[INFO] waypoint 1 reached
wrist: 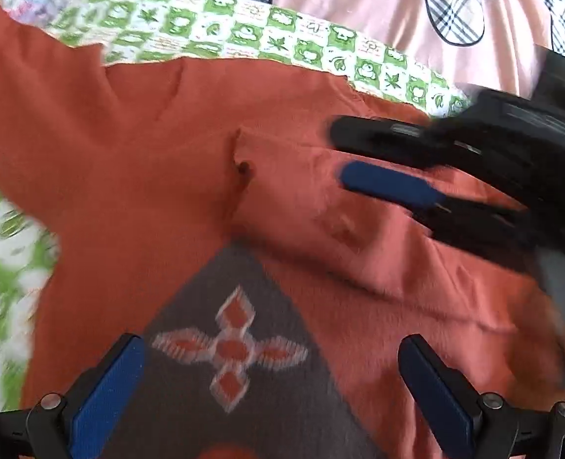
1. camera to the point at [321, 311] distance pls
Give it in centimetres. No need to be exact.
16 centimeters
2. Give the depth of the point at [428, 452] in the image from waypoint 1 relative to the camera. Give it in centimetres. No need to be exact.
13 centimeters
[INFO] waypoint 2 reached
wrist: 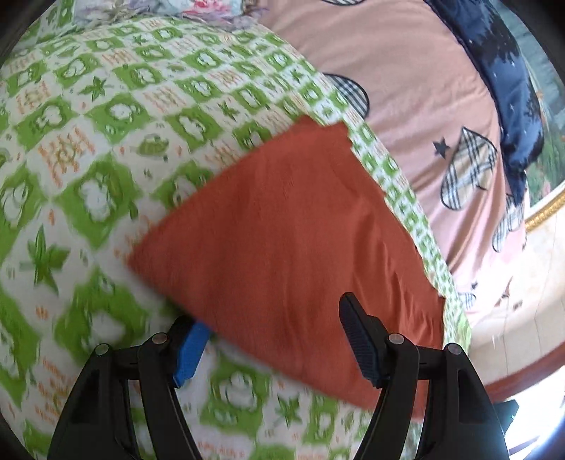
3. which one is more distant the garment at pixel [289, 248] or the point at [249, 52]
the point at [249, 52]
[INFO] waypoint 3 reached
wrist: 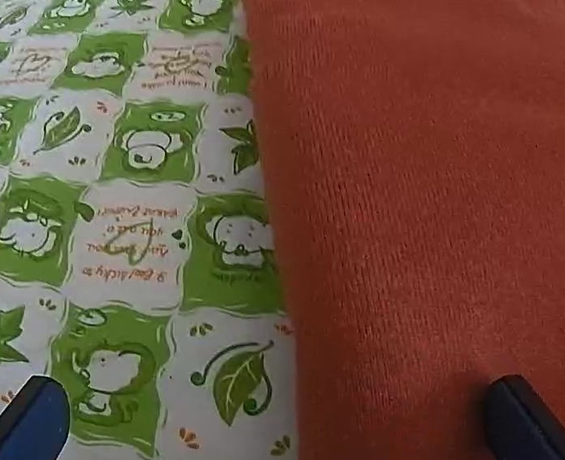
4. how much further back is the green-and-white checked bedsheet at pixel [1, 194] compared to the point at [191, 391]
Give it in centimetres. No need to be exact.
4 centimeters
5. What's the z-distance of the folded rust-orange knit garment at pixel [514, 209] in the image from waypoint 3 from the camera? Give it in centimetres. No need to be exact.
13 centimeters
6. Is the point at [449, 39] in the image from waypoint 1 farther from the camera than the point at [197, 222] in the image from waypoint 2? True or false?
true
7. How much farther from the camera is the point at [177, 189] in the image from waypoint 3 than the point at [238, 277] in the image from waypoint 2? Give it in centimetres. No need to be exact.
6 centimeters
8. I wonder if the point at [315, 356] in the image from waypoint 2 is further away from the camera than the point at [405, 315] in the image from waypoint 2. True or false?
false
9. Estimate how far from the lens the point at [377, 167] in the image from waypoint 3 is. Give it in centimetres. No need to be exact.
14 centimeters
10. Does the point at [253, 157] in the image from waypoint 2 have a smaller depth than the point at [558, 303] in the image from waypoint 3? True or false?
false
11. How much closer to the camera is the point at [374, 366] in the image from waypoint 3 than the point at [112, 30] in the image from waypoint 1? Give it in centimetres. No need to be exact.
15 centimeters
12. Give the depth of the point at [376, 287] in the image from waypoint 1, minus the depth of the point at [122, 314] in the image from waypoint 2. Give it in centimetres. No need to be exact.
10 centimeters
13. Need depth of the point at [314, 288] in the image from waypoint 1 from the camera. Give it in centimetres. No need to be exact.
17 centimeters
